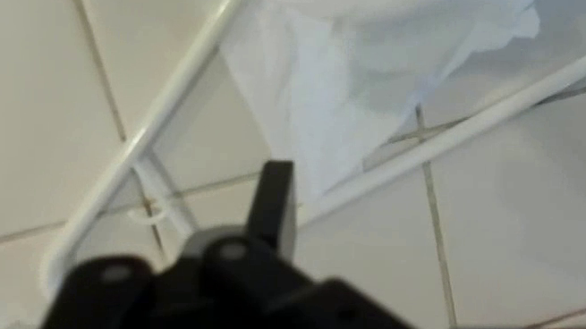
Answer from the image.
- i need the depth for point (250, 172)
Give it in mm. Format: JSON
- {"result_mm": 263}
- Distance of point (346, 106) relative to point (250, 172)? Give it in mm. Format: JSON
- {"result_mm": 46}
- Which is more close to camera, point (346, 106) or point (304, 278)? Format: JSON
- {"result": "point (304, 278)"}
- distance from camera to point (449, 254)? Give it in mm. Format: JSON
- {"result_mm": 288}
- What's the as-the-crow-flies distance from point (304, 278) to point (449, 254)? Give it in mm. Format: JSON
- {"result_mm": 193}
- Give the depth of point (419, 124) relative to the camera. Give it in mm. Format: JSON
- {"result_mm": 263}
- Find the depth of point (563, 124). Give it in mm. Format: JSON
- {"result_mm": 269}
